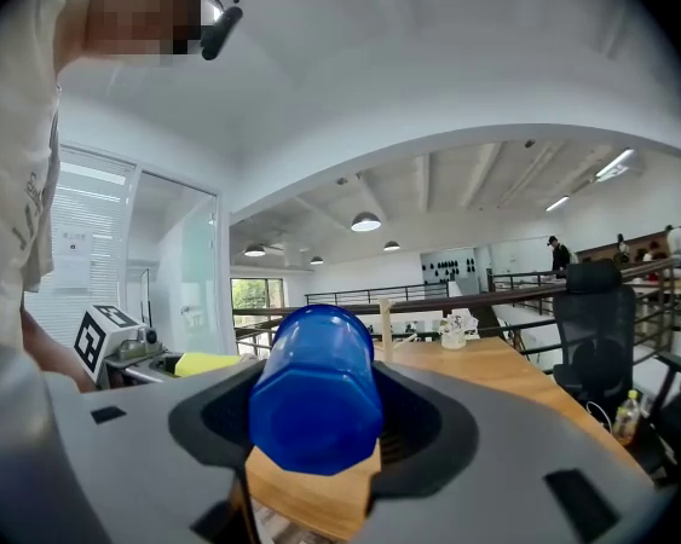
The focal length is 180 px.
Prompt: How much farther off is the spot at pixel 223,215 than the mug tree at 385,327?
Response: 1.45 m

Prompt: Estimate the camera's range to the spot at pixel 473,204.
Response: 5.39 m

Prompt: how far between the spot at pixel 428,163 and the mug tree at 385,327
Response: 4.57 m

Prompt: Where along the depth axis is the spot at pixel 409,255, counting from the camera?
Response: 6.80 m

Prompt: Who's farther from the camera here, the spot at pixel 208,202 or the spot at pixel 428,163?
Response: The spot at pixel 428,163

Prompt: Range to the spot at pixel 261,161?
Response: 1.87 m

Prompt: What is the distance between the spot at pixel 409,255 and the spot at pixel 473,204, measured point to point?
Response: 2.94 m

